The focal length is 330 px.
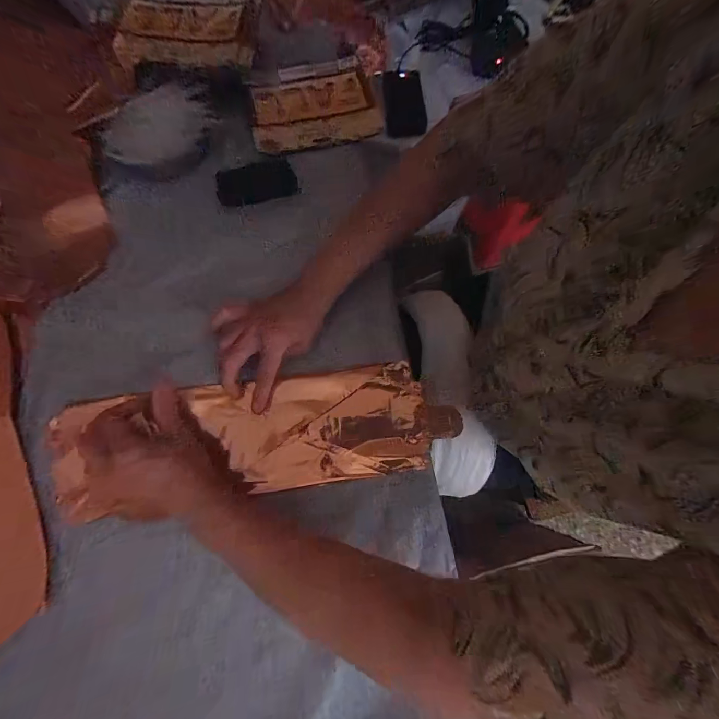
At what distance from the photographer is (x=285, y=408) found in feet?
1.27

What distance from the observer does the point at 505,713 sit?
0.563ft

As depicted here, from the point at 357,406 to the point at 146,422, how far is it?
236 millimetres

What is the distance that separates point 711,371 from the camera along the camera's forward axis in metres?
0.18

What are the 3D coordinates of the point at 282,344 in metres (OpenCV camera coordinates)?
(-0.087, -0.017, 0.375)

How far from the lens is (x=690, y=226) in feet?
0.62

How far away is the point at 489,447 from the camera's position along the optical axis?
0.44 metres

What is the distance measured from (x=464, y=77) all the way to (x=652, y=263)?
31.41 inches

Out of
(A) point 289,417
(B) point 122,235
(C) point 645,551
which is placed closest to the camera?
(C) point 645,551

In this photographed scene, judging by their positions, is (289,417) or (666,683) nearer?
(666,683)

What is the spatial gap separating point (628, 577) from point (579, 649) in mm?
46

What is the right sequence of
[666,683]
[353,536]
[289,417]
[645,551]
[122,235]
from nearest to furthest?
[666,683] → [645,551] → [353,536] → [289,417] → [122,235]

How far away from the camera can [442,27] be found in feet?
2.37

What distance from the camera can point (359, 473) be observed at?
37.1 cm

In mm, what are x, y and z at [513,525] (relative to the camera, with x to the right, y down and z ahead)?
(208, 224, 447)

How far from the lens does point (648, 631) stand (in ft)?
0.51

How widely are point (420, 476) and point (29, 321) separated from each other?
512 mm

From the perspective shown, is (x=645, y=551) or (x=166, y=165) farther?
(x=166, y=165)

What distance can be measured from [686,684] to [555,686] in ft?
0.18

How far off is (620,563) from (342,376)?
28.8 centimetres

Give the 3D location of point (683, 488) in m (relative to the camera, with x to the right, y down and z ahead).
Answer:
(0.178, 0.071, 0.182)

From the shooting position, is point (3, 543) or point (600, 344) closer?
point (600, 344)

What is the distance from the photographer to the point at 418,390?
1.305 ft
